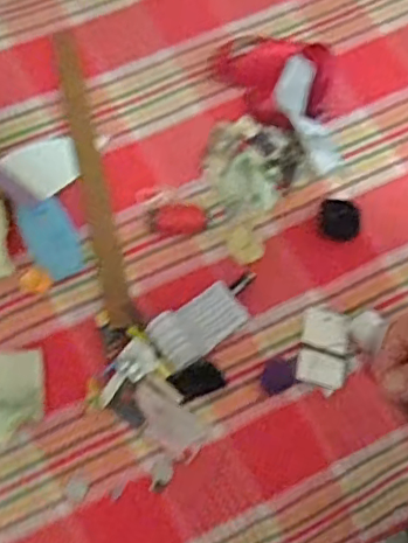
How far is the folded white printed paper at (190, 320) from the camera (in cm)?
59.3
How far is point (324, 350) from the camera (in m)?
0.598
